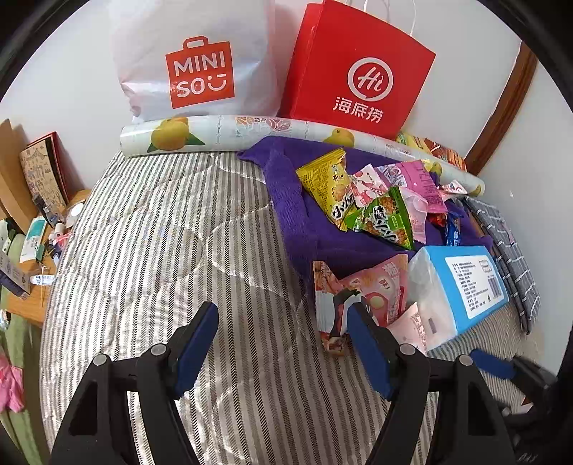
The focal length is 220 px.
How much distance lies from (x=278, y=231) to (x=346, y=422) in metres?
0.187

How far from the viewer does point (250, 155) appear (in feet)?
0.925

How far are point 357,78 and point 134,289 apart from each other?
409mm

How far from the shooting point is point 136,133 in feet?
0.728

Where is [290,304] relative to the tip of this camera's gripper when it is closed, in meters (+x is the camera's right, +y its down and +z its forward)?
(0.006, 0.012, 0.047)

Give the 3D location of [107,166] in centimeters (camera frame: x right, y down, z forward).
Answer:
(-26.8, -12.6, 23.8)

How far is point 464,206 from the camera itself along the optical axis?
14.47 inches

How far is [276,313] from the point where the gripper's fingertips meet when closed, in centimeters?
4.4

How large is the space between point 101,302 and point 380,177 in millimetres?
362

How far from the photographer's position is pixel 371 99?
29.1 cm

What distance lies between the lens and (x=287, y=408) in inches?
4.92

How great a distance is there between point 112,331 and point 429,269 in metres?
0.272

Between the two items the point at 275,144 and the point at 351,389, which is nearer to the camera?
the point at 351,389

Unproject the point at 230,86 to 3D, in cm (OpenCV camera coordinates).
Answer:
(-7.1, -21.8, 23.0)

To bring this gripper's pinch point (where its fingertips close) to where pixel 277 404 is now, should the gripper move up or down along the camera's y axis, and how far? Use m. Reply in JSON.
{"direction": "down", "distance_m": 0.075}

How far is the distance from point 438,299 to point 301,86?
0.338m

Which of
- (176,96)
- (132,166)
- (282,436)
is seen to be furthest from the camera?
(132,166)

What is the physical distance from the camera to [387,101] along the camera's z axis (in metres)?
0.293

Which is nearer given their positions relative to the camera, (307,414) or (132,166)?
(307,414)

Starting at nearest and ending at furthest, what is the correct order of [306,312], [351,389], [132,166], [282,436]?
1. [282,436]
2. [351,389]
3. [306,312]
4. [132,166]

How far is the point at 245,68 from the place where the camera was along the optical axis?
0.214 meters

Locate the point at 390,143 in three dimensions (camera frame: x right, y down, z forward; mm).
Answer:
(190, -187, 324)

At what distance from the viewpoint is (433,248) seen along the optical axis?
17.1 cm

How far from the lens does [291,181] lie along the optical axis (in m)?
0.213

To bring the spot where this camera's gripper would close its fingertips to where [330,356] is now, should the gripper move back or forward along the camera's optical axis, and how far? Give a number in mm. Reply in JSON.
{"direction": "forward", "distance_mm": 26}

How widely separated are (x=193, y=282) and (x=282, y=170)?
14.1 cm

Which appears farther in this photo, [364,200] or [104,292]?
[364,200]
